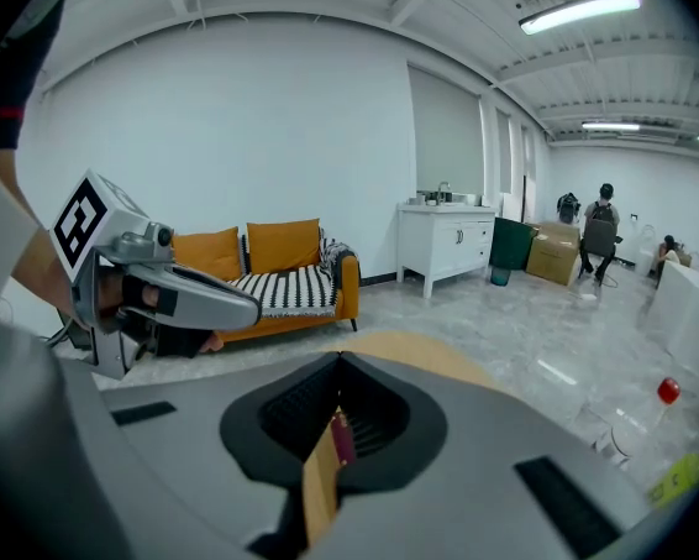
Is the sofa at (276,275) farther from the camera than pixel (421,258), or is it the other way around?
Answer: Pixel (421,258).
What's the distance between pixel (293,221) and the sofa at (276,275), in m?
Answer: 0.42 m.
Along the viewing direction, how far away is pixel (398,113), in m?
Answer: 1.36 m.
